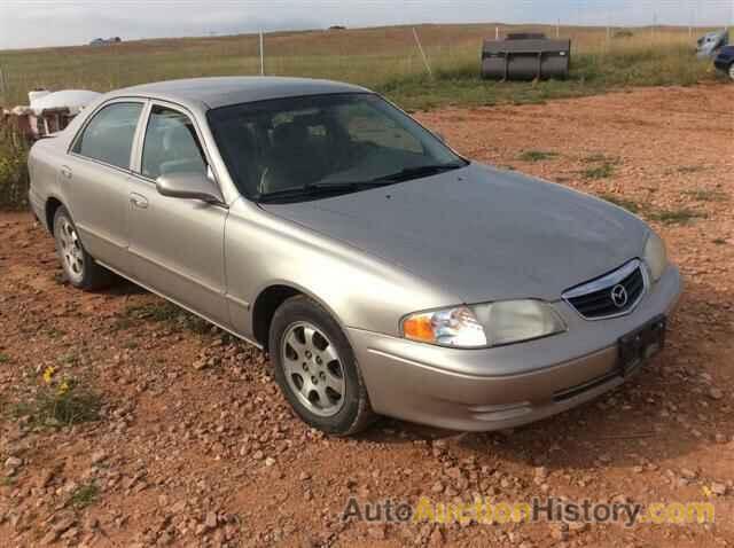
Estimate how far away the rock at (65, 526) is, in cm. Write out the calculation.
Edges: (53, 530), (74, 520)
Actual size: about 9.4 cm
Apparent size = sqrt((74 - 53)^2 + (530 - 520)^2) = 23 px
Focal length: about 720 px
Depth = focal length * actual size / apparent size = 720 * 9.4 / 23 = 294.3 cm
